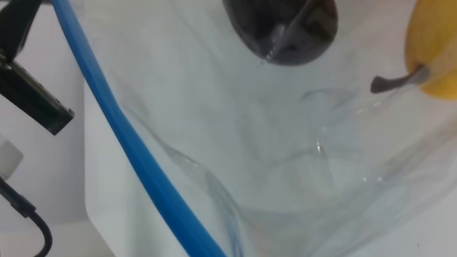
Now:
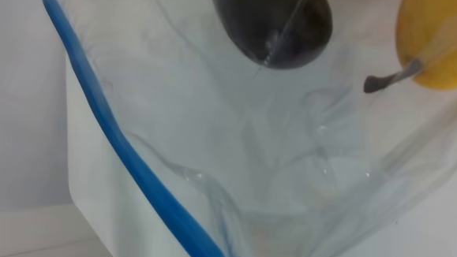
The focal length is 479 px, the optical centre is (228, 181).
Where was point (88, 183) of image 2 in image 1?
[103, 199]
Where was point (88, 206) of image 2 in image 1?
[103, 221]
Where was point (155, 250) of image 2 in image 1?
out of view
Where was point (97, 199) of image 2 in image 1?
[112, 215]
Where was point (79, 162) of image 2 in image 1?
[94, 179]
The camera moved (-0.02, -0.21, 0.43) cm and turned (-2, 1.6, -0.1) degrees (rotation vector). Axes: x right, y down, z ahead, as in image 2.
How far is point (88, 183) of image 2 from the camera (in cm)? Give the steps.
In image 1: (103, 199)
Lens distortion: small
Corrected for the turn = (103, 199) rotated by (2, -1.6, 0.1) degrees = (89, 182)
Shift in x = 89 − 88 = 1 px, too small to triangulate
Depth ≈ 71.5 cm
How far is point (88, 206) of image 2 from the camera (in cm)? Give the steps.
In image 1: (103, 221)
Lens distortion: small
Corrected for the turn = (103, 221) rotated by (2, -1.6, 0.1) degrees = (89, 204)
Shift in y = 204 − 206 = -2 px, too small to triangulate
Depth ≈ 72.8 cm
